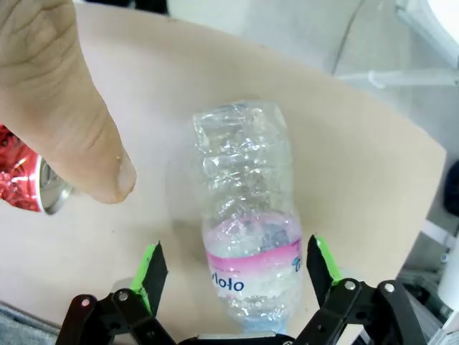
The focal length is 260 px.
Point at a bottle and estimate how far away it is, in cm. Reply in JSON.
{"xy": [247, 215], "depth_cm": 13.1}
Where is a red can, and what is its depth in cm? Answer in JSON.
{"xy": [21, 180], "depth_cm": 10.6}
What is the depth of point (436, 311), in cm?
84.0
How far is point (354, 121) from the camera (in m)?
0.173
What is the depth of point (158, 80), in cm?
14.9
